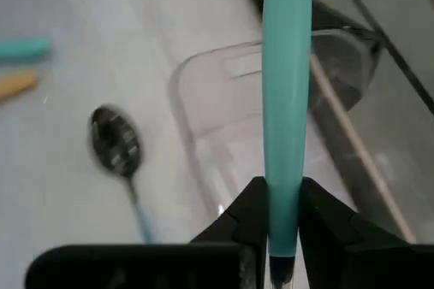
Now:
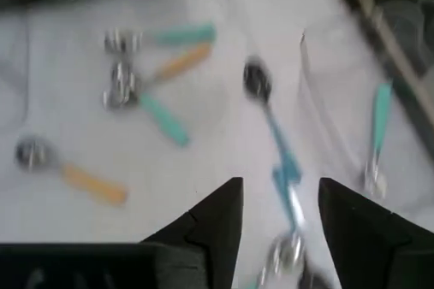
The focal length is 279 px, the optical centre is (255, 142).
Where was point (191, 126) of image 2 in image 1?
out of view
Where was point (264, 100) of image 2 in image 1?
[126, 176]
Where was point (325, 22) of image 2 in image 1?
[233, 48]
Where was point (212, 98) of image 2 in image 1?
[24, 175]
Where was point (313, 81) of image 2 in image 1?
[212, 140]
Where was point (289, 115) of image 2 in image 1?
[169, 200]
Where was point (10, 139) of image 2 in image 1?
out of view
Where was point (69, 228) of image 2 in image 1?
out of view
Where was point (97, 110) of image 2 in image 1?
out of view
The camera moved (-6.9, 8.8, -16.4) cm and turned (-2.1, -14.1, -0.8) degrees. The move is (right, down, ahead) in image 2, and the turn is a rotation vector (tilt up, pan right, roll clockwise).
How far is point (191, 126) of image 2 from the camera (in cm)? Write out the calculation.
Match in image 1: out of view, so can't triangulate
Depth by eye ≈ 43.0 cm
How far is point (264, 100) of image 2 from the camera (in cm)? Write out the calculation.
Match in image 1: (126, 176)
Lens distortion: small
Corrected for the turn = (126, 176) rotated by (2.1, 14.1, 0.8) degrees = (202, 162)
Shift in x = 202 - 264 = -62 px
Pixels from centre = 202 - 255 = -53 px
Depth = (focal length · move right - pixels from centre · move ahead) / shift = (279 · (-6.9) - (-53) · (-16.4)) / (-62) = (-1925.1 - 869.2) / (-62) = -2794.3 / (-62) = 45.1 cm
